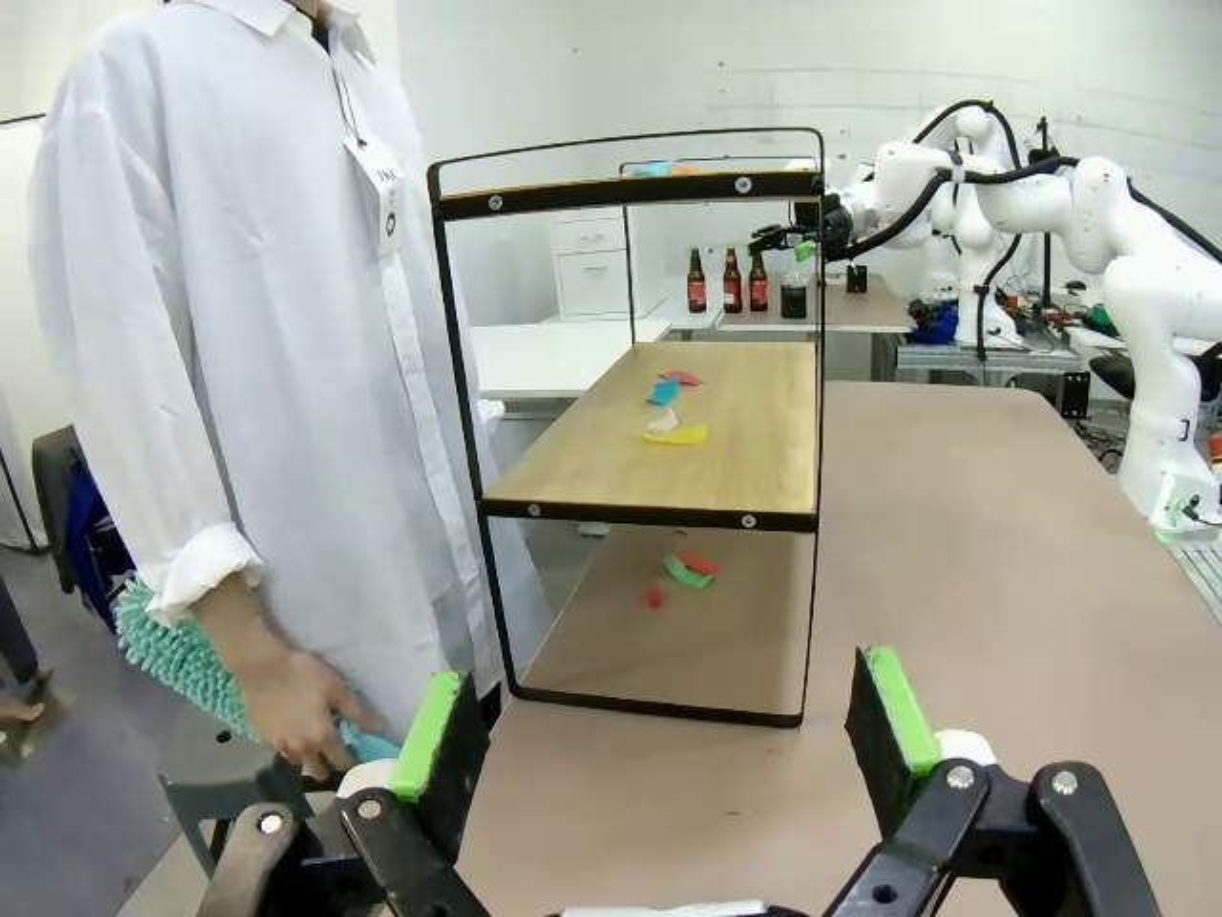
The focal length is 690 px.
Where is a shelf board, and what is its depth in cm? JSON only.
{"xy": [722, 648], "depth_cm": 51.5}
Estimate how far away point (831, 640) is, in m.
0.511
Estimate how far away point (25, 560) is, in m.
2.376
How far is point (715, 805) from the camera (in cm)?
37.7
